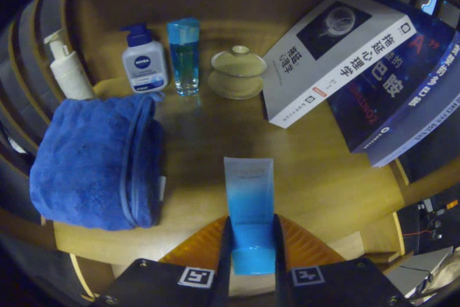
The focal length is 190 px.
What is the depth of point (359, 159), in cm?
27.0
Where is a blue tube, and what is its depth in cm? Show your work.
Pixel: (249, 203)
Opposite edges: (229, 216), (274, 215)
Span in the image = sqrt((274 - 229)^2 + (216 - 215)^2) = 45 px
Actual span: about 3.5 cm
Depth = focal length * actual span / span in the image = 190 * 3.5 / 45 = 14.8 cm
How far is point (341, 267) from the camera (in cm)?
6.2
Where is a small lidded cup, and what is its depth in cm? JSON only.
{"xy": [238, 72], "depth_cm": 24.2}
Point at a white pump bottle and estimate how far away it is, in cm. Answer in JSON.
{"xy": [143, 63], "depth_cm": 21.6}
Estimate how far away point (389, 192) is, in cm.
24.5
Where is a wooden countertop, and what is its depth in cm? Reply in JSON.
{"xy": [321, 175], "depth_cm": 24.4}
